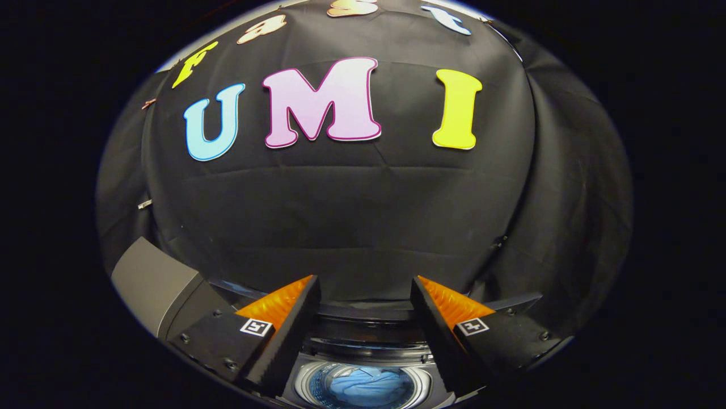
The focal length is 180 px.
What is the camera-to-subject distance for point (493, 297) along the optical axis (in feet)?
1.90

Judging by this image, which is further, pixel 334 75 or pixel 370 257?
pixel 370 257

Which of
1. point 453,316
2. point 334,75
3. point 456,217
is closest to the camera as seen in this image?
point 453,316

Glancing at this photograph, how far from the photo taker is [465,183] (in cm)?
54.2

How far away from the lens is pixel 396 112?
17.36 inches

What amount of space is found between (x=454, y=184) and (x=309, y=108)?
51.9cm

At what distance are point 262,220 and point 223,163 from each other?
0.945 ft

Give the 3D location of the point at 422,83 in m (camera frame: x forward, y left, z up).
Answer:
(0.395, -0.161, 0.420)

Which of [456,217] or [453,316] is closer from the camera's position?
[453,316]

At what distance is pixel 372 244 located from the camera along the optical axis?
635 mm

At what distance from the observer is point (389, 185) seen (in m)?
0.54

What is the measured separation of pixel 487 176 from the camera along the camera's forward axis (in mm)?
531

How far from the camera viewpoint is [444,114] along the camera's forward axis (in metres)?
0.44

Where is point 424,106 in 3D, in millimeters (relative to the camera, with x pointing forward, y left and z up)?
(432, -163, 337)

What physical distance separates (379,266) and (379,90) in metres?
0.70

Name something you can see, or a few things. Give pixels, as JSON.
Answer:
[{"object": "raised lid", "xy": [363, 307]}]

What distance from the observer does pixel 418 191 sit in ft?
1.81

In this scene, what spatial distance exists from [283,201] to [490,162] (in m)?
0.72
